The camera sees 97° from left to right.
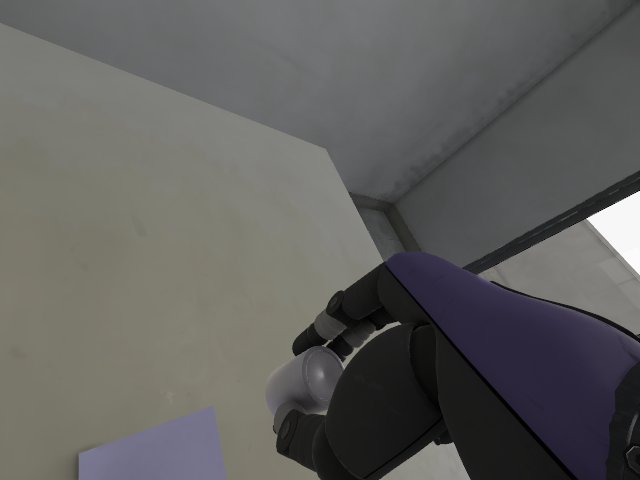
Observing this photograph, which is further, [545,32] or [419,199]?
[419,199]

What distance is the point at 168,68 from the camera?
1.013m

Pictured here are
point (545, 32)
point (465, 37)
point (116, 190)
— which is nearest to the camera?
point (116, 190)

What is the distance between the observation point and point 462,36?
1.357m

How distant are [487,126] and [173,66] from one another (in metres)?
2.082

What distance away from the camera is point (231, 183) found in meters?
0.474

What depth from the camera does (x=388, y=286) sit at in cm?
11.1

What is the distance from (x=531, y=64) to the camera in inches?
67.30

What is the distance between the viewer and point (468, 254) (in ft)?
7.027

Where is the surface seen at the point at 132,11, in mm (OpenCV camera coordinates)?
(-564, -688, 849)

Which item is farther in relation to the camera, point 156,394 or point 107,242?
point 107,242

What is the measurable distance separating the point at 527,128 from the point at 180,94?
7.292ft

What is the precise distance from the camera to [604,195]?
5.419ft

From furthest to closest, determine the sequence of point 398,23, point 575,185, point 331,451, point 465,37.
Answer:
point 575,185 → point 465,37 → point 398,23 → point 331,451

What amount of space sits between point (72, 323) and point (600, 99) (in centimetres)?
251.2

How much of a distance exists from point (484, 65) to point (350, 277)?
1707mm

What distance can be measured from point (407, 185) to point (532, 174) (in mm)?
867

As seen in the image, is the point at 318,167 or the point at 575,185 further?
the point at 575,185

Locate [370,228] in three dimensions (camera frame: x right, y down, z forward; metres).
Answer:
(0.419, -0.095, 2.341)

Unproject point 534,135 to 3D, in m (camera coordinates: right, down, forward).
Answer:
(1.432, -0.697, 1.883)

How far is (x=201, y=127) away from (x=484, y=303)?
553 mm

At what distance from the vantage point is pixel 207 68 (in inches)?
41.74

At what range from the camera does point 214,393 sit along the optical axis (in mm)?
283
